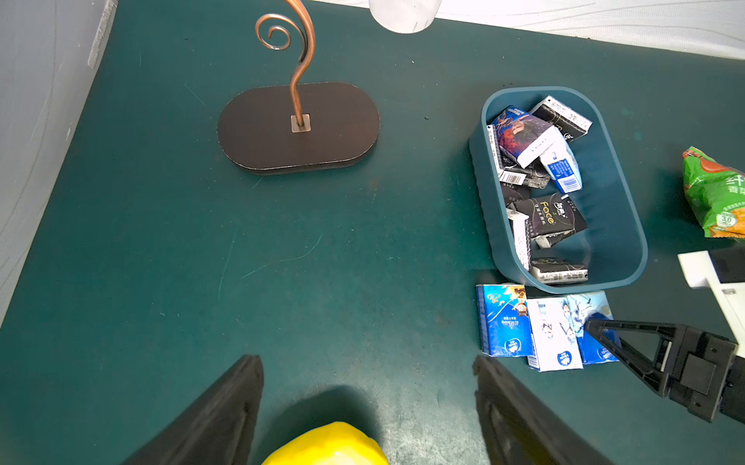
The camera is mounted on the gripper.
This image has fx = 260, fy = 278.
Question: Fingertips to the metal stand at (278, 136), what's the distance?
[A] 322 mm [B] 495 mm [C] 762 mm
Answer: [A] 322 mm

Question: Distance of the box at (503, 310) from the lens?
[A] 34 mm [B] 70 mm [C] 145 mm [D] 300 mm
Answer: [D] 300 mm

Question: Would a move to the left bring the gripper in line with the box at (503, 310)?
[A] Yes [B] No
Answer: [B] No

